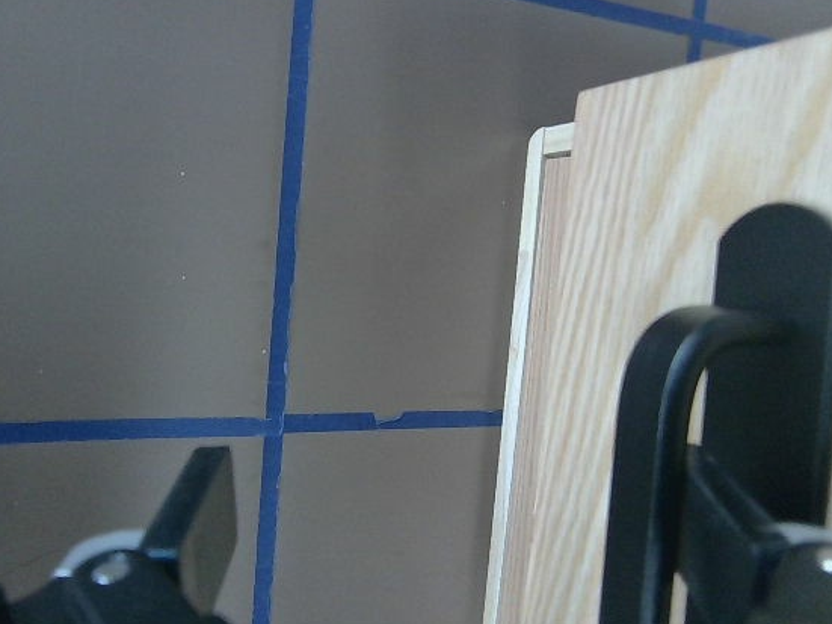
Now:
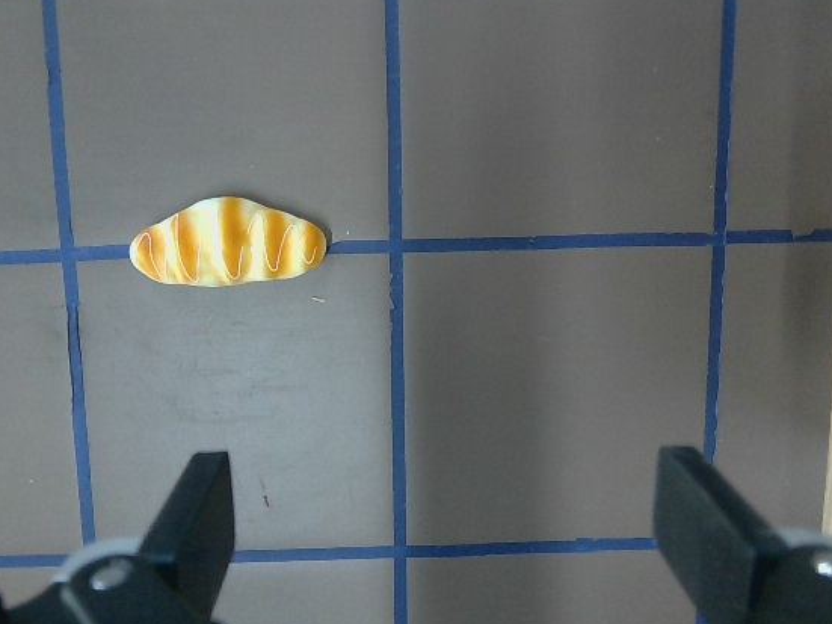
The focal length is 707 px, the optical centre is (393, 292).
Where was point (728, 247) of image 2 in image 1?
[286, 437]
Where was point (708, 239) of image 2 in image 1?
[259, 427]
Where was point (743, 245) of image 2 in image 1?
[307, 435]
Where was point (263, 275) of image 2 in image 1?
out of view
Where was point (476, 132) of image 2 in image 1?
out of view
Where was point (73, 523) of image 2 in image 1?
out of view
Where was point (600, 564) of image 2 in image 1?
out of view
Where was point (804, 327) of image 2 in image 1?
[387, 543]
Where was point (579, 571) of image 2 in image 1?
out of view
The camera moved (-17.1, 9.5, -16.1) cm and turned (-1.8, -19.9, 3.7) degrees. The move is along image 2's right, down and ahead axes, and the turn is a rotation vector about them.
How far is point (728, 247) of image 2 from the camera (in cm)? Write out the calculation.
Match in image 1: (286, 437)
Lens distortion: small
Without the rotation = (286, 437) rotated by (1.8, 19.9, -3.7) degrees = (543, 414)
Disparity in x = 543 - 728 = -185 px
Pixels from centre = 543 - 393 = 150 px
Depth = (focal length * move right - pixels from centre * move ahead) / disparity = (707 * (-17.1) - 150 * (-16.1)) / (-185) = (-12089.7 - (-2415)) / (-185) = -9674.7 / (-185) = 52.3 cm
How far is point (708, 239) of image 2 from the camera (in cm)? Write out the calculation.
Match in image 1: (259, 427)
Lens distortion: small
Without the rotation = (259, 427) rotated by (1.8, 19.9, -3.7) degrees = (515, 404)
Disparity in x = 515 - 708 = -193 px
Pixels from centre = 515 - 393 = 122 px
Depth = (focal length * move right - pixels from centre * move ahead) / disparity = (707 * (-17.1) - 122 * (-16.1)) / (-193) = (-12089.7 - (-1964.2)) / (-193) = -10125.5 / (-193) = 52.5 cm
